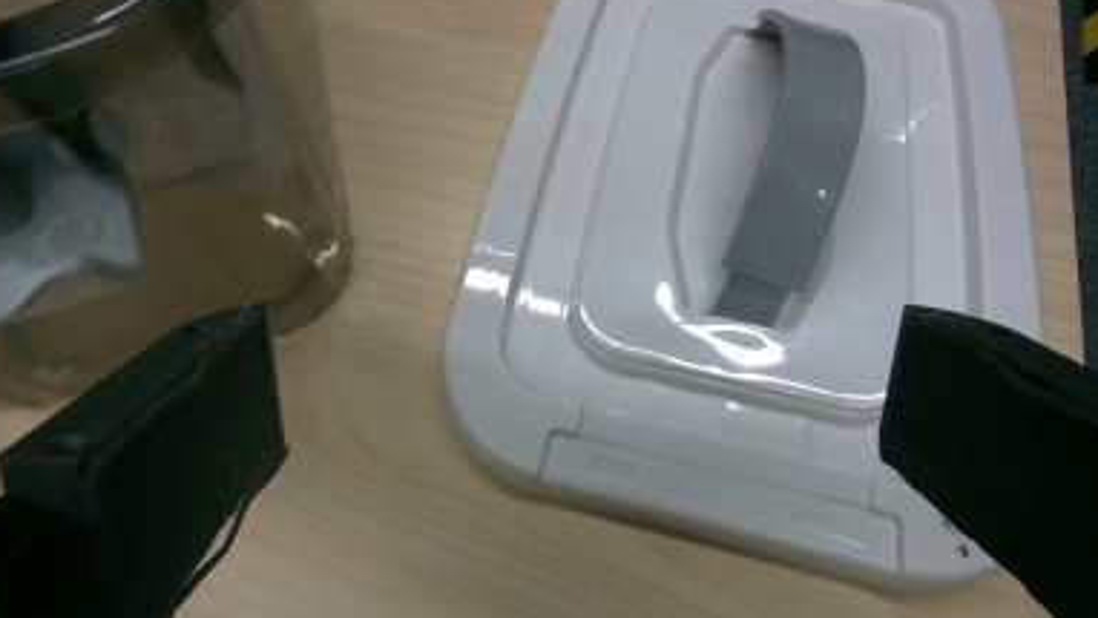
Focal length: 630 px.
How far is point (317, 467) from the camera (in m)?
0.181
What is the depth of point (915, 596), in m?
0.159
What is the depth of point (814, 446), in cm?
17.4
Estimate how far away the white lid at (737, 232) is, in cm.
19.5
